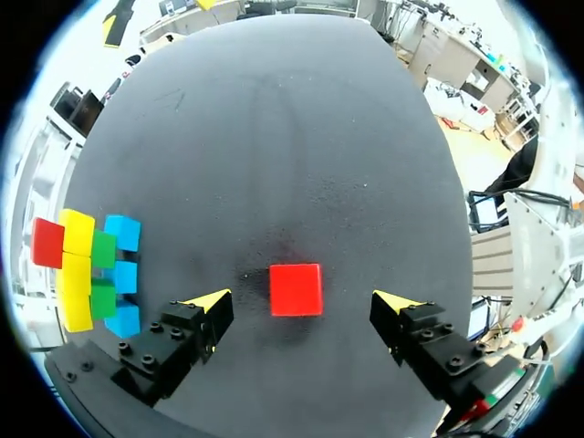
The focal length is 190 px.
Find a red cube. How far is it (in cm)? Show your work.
Pixel: (295, 283)
Endpoints: (270, 291), (322, 289)
Apparent span = √((322 - 270)² + (291 - 289)²) = 52 px
Real span ≈ 3.0 cm
Distance from the camera = focal length × real span / apparent span = 190 × 3.0 / 52 = 11.0 cm
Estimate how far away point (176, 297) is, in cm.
13.0
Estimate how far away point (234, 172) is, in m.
0.156
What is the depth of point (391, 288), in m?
0.134
